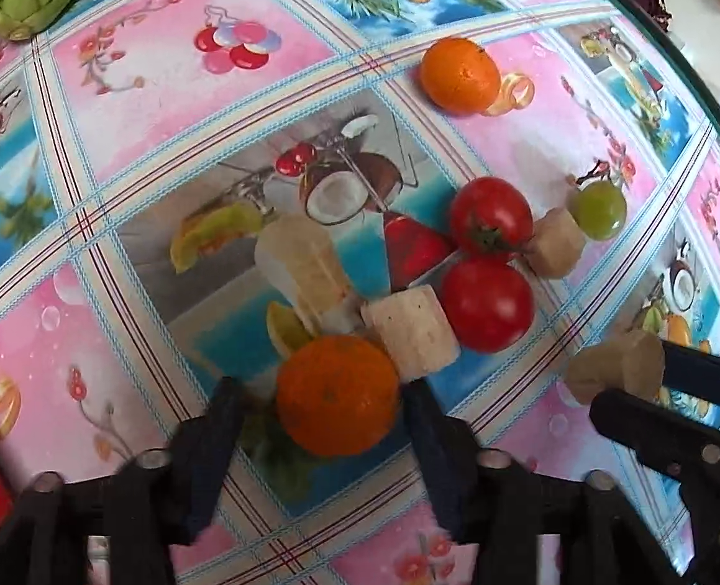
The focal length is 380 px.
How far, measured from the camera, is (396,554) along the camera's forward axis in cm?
11.8

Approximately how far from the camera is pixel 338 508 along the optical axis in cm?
11.9

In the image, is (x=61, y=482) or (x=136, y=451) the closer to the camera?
(x=61, y=482)

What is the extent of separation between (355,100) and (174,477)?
0.15 meters

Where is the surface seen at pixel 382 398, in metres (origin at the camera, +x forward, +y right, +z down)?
(0.104, 0.007, 0.030)

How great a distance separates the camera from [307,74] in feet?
0.50

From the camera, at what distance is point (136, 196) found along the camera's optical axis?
12.9 cm

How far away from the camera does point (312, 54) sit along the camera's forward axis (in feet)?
0.51

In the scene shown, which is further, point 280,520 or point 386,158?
point 386,158

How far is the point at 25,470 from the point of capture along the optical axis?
9.8 cm

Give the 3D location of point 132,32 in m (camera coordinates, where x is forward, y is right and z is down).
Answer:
(0.146, -0.120, -0.144)

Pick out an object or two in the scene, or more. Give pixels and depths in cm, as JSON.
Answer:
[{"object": "green grape", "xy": [597, 208], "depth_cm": 14.3}]

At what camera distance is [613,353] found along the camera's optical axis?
0.11 m

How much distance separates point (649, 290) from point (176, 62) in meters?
0.27

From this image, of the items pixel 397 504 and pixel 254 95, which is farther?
pixel 254 95

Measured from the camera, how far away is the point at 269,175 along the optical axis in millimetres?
139

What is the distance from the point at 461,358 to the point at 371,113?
0.11 meters

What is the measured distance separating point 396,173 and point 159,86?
0.12 metres
